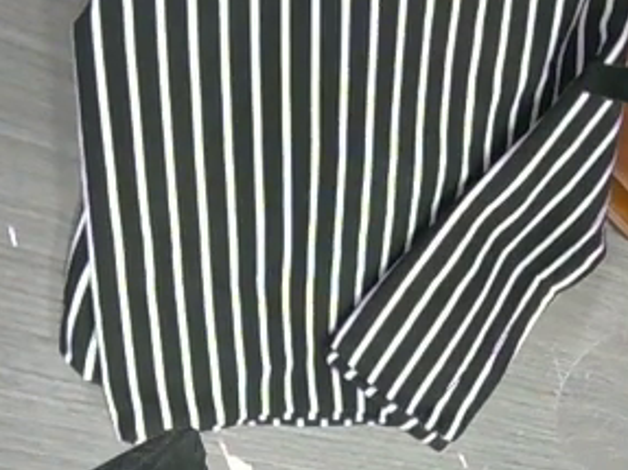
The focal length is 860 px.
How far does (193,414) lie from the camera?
318 millimetres

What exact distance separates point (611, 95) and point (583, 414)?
16.5 centimetres

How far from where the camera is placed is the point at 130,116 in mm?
293

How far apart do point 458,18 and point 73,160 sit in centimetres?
14.0

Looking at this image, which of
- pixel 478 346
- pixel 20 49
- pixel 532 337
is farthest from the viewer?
pixel 532 337

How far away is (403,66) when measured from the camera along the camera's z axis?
306 millimetres

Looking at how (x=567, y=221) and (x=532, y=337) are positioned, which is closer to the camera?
(x=567, y=221)

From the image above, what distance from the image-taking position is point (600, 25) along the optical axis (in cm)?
31.4

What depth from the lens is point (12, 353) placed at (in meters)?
0.322

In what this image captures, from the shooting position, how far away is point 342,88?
0.304 metres

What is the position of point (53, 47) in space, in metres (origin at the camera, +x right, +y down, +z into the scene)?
(-0.083, -0.060, 0.304)

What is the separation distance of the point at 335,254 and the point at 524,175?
74mm

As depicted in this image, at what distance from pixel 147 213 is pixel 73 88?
1.88 inches

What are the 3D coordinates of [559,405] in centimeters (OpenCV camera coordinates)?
(11.0, 7.6, 37.1)

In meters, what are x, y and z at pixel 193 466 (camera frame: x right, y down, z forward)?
(-0.020, 0.039, 0.144)

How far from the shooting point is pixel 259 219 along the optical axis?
12.20 inches

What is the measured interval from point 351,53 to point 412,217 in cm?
6.2

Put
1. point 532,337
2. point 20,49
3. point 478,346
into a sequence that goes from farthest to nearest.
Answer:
point 532,337, point 478,346, point 20,49

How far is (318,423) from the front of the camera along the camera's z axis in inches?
13.07

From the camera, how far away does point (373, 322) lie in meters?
0.320

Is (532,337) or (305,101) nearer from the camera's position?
(305,101)

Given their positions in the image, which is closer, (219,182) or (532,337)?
(219,182)

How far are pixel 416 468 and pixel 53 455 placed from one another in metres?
0.147
